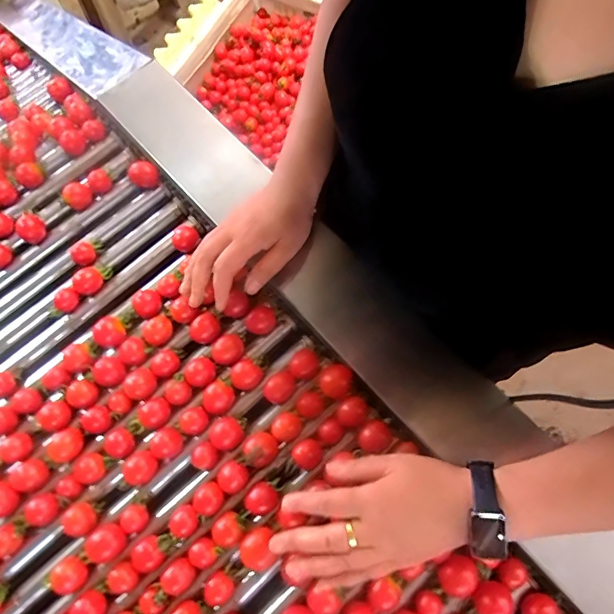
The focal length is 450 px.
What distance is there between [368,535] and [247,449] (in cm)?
12.9

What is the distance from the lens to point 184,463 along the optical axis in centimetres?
42.9

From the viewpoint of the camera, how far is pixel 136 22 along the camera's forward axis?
1.562 metres

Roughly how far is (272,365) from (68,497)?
0.222 metres

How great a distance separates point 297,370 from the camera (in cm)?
42.9

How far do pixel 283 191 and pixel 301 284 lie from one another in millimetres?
95

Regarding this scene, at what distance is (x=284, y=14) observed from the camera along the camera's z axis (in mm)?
1013

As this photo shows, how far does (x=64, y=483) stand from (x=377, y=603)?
0.298m

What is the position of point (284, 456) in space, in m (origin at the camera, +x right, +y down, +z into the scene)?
(-0.021, 0.141, 0.420)

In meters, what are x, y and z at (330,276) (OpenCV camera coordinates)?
(0.024, -0.031, 0.459)

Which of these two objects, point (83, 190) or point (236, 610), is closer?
point (236, 610)

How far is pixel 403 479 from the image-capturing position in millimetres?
347

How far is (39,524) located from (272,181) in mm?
378

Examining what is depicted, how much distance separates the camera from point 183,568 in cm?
38.5

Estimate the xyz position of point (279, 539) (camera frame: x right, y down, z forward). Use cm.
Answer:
(-2.2, 18.4, 35.2)

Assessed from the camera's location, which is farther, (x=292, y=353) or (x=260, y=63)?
(x=260, y=63)

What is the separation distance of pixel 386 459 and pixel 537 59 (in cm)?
28.6

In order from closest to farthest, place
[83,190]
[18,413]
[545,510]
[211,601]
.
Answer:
[545,510] → [211,601] → [18,413] → [83,190]

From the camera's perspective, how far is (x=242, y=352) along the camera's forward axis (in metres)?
0.452

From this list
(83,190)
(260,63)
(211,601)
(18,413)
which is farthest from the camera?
(260,63)

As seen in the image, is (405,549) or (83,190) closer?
(405,549)

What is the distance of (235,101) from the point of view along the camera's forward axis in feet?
3.256

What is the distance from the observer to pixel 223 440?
0.412m
